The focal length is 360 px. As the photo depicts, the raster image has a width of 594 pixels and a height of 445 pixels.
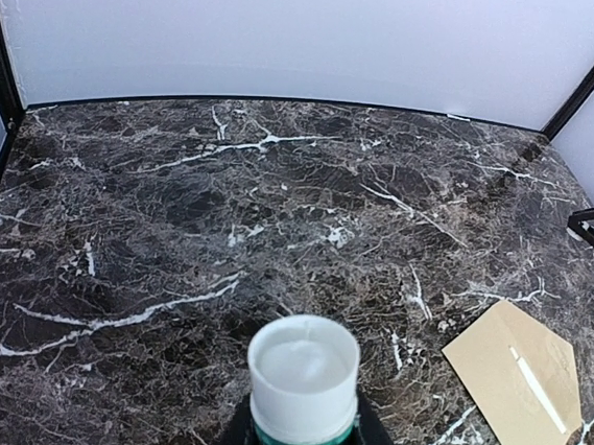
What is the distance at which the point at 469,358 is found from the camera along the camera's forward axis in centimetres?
34.7

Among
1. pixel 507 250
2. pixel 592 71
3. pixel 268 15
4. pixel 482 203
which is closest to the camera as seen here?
pixel 268 15

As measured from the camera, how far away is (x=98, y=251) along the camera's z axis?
319 mm

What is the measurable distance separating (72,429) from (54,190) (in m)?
0.26

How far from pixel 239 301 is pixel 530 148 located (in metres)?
0.72

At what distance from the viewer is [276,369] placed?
62 millimetres

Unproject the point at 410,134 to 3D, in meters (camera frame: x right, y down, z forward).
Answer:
(0.189, -0.146, 0.562)

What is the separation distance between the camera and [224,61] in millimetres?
471

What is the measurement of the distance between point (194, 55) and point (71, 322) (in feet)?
1.22

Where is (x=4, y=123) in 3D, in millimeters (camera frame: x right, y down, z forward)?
(-415, -138, 377)

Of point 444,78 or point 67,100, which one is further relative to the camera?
point 444,78

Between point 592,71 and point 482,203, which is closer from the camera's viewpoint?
point 482,203

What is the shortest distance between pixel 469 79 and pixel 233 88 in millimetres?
449

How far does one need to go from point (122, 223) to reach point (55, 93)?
0.27m

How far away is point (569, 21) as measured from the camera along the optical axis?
509mm

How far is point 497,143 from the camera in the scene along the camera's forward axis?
2.104ft

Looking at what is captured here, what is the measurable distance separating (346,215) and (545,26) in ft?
1.92

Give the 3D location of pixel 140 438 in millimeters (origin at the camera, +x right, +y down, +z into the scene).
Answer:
(-127, 175, 236)

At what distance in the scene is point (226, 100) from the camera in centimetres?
49.3

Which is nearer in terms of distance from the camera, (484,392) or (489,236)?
(484,392)

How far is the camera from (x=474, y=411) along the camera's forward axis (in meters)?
0.32

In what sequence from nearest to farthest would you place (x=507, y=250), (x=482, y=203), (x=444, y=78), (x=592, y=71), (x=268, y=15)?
(x=268, y=15)
(x=507, y=250)
(x=482, y=203)
(x=444, y=78)
(x=592, y=71)

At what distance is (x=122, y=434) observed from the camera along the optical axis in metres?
0.23
